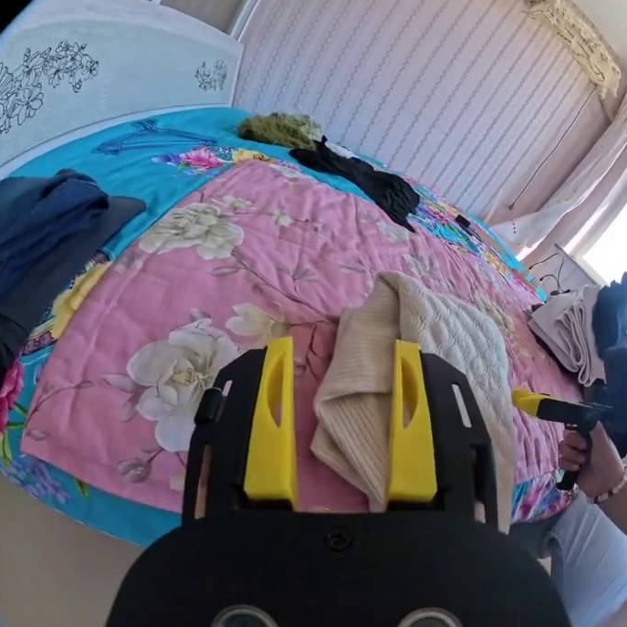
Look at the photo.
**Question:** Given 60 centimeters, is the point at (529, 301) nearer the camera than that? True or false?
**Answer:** False

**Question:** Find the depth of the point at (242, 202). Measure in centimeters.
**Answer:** 55.3 centimeters

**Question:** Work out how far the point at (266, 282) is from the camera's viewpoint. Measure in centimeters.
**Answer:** 36.8 centimeters

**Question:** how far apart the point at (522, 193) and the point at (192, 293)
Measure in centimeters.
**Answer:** 293.5 centimeters

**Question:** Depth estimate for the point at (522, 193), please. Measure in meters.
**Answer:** 1.852 meters

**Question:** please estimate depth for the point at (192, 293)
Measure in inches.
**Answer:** 12.1 inches

